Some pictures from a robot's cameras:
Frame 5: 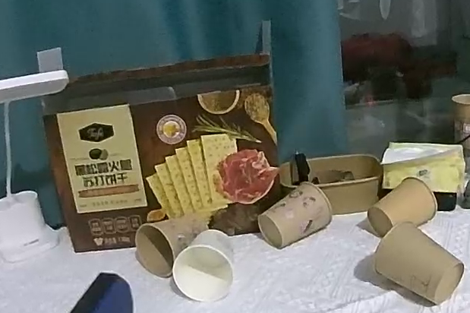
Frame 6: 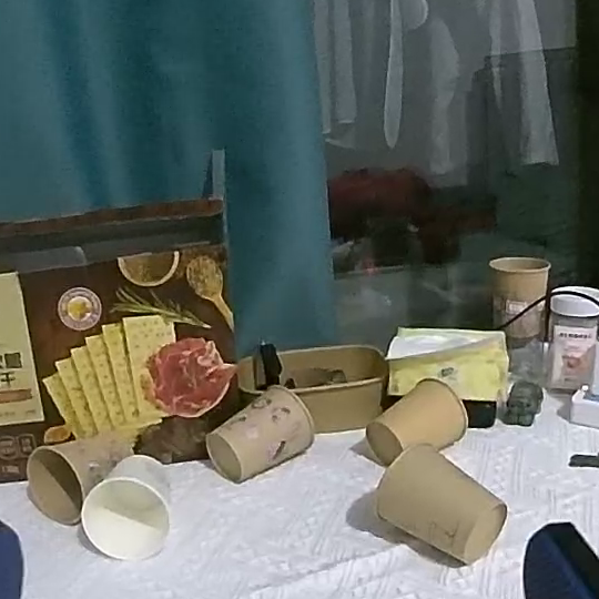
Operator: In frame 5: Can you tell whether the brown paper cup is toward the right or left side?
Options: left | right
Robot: right
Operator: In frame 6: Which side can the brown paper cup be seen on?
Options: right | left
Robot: right
